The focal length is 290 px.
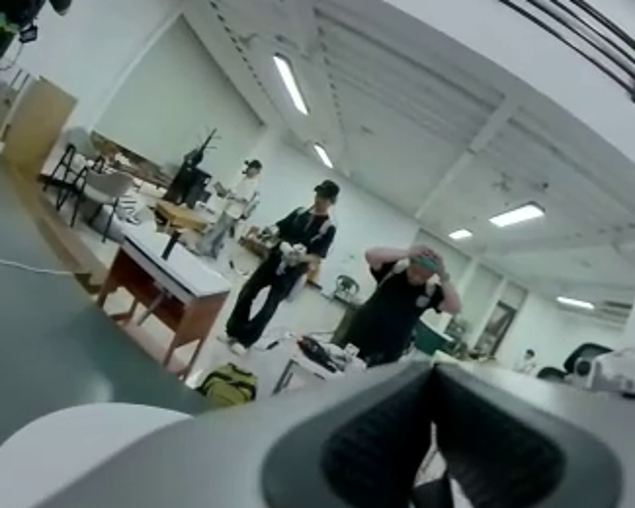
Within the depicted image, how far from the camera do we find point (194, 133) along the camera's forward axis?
484.8cm

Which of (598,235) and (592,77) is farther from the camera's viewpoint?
(598,235)

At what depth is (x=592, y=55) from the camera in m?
1.234

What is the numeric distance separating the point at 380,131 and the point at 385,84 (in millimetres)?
1143

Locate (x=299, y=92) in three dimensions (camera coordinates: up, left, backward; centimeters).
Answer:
(197.2, 31.6, -346.8)

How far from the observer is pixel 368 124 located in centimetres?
376.0

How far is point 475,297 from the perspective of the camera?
17.840ft

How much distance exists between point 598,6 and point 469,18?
64.60 inches

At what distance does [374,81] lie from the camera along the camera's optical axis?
2696 millimetres

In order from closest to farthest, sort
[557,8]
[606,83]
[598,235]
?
[606,83] < [557,8] < [598,235]

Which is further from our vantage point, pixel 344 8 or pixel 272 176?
pixel 272 176

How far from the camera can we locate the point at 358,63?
259.1 cm

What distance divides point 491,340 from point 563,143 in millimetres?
4833

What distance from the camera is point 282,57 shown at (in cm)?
280.9

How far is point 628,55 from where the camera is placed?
3.634 feet

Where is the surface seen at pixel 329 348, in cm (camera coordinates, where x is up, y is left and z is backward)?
(-52.3, -4.9, -165.4)

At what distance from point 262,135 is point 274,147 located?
345 millimetres

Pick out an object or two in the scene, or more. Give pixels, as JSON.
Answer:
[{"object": "table", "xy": [38, 467]}]
